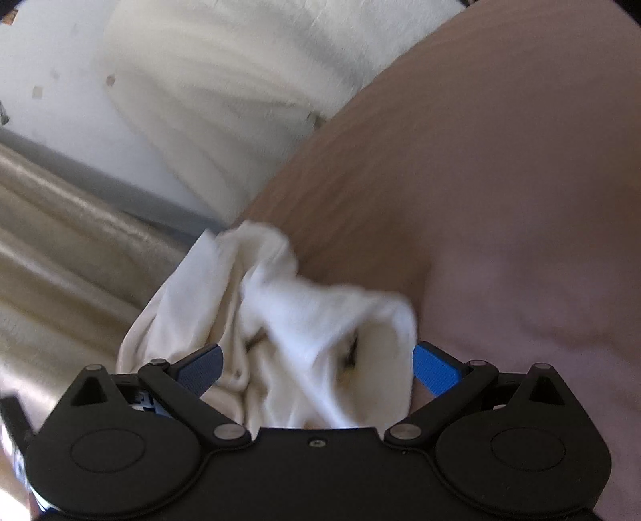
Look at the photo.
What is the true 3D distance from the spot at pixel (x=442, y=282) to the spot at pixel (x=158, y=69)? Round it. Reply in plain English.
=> In the real scene, the spot at pixel (x=442, y=282) and the spot at pixel (x=158, y=69) are separated by 77 cm, point to point.
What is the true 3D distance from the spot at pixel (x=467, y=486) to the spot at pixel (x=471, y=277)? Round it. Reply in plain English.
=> In the real scene, the spot at pixel (x=467, y=486) and the spot at pixel (x=471, y=277) are separated by 20 cm, point to point.
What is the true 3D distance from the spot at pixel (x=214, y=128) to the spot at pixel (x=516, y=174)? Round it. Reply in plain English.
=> In the real scene, the spot at pixel (x=214, y=128) and the spot at pixel (x=516, y=174) are separated by 67 cm, point to point.
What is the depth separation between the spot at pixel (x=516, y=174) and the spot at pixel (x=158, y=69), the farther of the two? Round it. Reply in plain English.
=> Depth-wise, the spot at pixel (x=158, y=69) exceeds the spot at pixel (x=516, y=174) by 33 cm.
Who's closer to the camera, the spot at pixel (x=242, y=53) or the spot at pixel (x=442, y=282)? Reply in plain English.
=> Of the two, the spot at pixel (x=242, y=53) and the spot at pixel (x=442, y=282), the one nearest the camera is the spot at pixel (x=442, y=282).
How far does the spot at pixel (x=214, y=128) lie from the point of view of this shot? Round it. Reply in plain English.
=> The estimated depth of the spot at pixel (x=214, y=128) from the camera is 64 cm.
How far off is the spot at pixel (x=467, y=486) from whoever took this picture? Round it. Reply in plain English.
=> The camera depth at the spot at pixel (x=467, y=486) is 4 cm.
